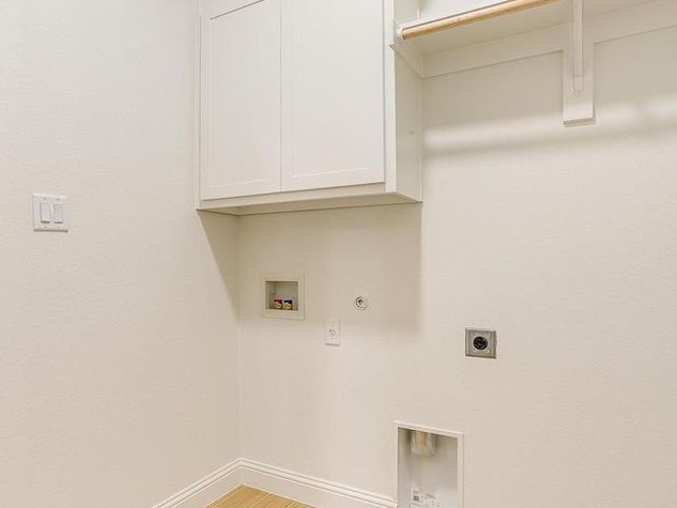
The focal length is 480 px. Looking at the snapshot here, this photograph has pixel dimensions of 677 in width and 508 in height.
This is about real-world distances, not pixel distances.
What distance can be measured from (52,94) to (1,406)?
1.00 metres

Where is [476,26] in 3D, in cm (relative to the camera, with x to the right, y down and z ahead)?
(47, -78, 170)

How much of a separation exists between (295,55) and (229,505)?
198cm

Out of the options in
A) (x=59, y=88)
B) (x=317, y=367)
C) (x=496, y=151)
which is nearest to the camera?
(x=59, y=88)

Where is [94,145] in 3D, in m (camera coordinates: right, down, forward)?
(-0.87, -0.39, 1.64)

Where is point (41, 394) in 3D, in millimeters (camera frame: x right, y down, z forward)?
(-964, 454, 1454)

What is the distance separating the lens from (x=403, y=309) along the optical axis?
1980 mm

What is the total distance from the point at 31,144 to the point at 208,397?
129cm

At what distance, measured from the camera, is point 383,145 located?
1.69 meters

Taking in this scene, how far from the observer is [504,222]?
5.94 ft

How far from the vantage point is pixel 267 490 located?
2252 mm

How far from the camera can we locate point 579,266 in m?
1.70

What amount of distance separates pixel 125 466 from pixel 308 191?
1.27 meters

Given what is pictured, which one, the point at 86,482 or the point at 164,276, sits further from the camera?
the point at 164,276

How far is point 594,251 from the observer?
1.68 meters

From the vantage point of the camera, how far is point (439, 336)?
6.26 feet

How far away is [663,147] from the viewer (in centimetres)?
161

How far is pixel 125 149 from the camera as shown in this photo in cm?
177

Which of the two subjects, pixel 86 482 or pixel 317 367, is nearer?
pixel 86 482

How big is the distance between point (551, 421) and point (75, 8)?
2.19 m

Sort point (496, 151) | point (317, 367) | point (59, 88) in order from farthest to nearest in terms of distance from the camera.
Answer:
point (317, 367), point (496, 151), point (59, 88)

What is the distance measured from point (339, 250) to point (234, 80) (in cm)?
85
